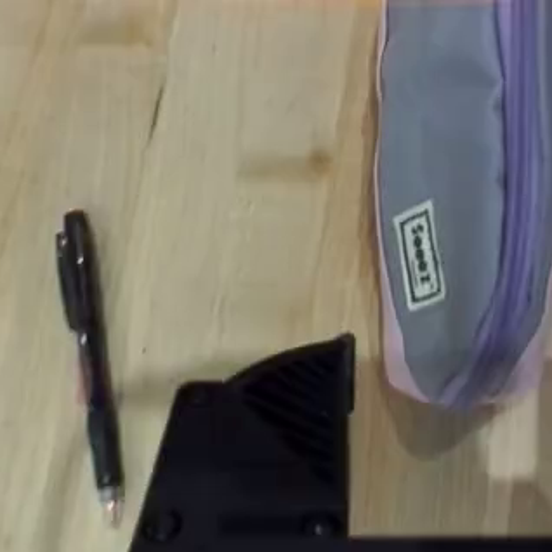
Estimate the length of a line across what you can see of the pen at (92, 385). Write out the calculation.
True span: about 14.0 cm
Edge pixels: (70, 212), (110, 515)
Span in the image = sqrt((110 - 70)^2 + (515 - 212)^2) = 306 px
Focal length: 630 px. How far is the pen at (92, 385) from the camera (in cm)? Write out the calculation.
Distance = focal length * true span / span in the image = 630 * 14.0 / 306 = 28.8 cm
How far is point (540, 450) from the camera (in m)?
0.294
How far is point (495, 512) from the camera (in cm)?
28.8
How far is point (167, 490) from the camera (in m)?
0.105
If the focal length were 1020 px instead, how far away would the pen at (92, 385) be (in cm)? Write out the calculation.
Distance = focal length * true span / span in the image = 1020 * 14.0 / 306 = 46.7 cm
